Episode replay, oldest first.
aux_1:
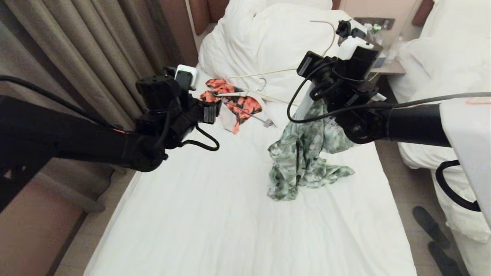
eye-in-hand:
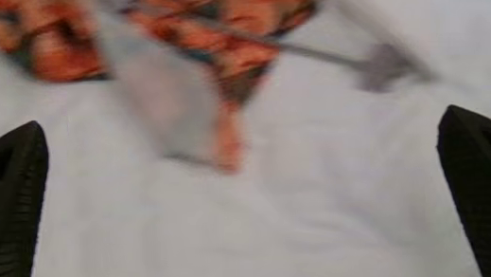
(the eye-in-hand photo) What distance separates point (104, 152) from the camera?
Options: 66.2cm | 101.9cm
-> 66.2cm
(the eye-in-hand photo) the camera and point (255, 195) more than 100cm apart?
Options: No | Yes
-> No
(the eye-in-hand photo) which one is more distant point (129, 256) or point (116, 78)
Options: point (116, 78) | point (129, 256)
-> point (116, 78)
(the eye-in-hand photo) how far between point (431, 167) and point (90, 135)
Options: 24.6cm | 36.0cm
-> 36.0cm
